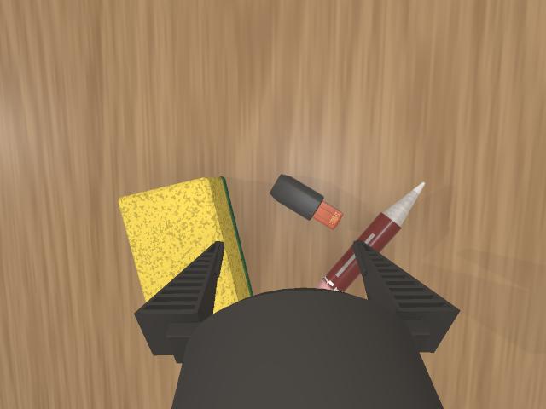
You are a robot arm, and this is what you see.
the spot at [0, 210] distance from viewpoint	0.217 meters
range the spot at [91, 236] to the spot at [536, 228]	0.287 meters
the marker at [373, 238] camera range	0.165 meters
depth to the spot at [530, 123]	0.159 meters
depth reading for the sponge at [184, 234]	0.162 meters
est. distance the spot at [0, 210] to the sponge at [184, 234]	0.167 meters
